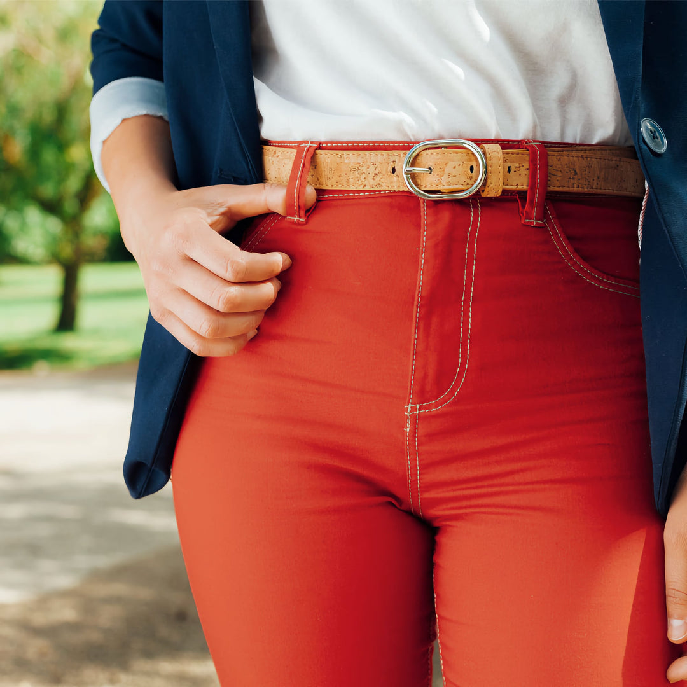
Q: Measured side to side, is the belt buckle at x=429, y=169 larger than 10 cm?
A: No
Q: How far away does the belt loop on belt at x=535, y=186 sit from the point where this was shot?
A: 85.2 cm or so.
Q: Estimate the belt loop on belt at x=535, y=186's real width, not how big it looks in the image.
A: Close to 1.3 cm.
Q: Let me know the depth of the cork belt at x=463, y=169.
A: Maybe 84.8 cm.
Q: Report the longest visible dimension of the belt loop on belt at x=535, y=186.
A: Around 6.0 cm long.
